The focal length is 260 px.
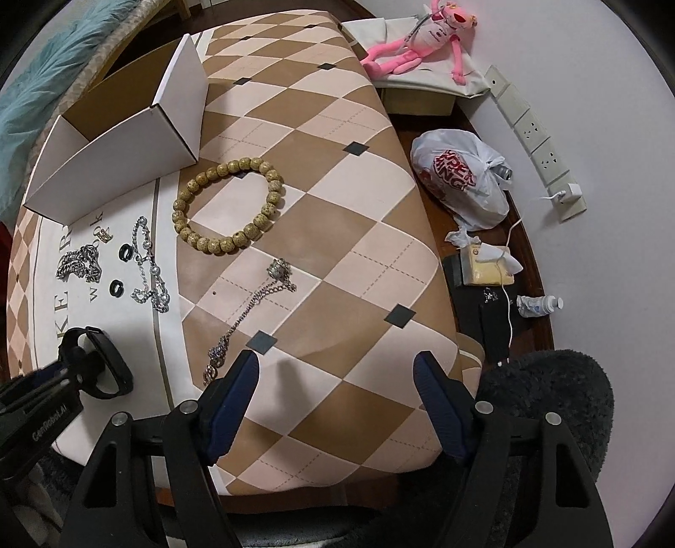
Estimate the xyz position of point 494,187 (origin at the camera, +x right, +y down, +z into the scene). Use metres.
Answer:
(0.376, -0.236, 0.499)

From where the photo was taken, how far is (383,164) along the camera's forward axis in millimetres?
169

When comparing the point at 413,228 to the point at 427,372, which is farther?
the point at 413,228

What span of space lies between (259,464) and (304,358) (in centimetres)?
8.2

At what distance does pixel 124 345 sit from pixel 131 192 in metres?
0.128

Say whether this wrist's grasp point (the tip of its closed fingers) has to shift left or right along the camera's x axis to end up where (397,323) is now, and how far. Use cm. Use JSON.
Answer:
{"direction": "right", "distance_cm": 3.6}

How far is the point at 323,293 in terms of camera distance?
0.508ft

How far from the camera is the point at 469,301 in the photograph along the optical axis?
1.918 ft

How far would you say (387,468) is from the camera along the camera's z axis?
139mm

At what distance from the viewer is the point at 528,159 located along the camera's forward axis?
458 millimetres

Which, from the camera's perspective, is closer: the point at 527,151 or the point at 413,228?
the point at 413,228

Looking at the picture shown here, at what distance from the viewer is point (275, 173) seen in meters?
0.163

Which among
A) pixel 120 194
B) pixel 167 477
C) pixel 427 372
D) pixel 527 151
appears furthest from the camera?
pixel 527 151

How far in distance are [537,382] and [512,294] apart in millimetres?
551

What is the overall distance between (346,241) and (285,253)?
3.8cm

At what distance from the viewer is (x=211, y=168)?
159 mm

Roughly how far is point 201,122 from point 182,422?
226mm

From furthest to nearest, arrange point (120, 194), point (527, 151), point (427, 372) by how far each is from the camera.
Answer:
point (527, 151)
point (120, 194)
point (427, 372)

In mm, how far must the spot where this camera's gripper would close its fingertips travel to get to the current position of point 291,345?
34

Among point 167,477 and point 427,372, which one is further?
point 167,477

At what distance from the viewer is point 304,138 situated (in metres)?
0.172

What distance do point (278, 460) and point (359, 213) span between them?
0.553 feet

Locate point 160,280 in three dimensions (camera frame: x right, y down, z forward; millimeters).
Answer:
(-122, -5, 153)

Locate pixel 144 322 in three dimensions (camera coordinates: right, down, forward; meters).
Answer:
(-0.136, 0.025, 0.148)

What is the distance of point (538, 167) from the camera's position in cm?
43.8

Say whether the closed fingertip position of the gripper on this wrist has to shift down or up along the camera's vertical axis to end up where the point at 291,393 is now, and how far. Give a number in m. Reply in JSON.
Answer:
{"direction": "down", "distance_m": 0.027}

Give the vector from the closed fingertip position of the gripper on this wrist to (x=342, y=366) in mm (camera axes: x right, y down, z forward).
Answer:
(3, 10, 19)
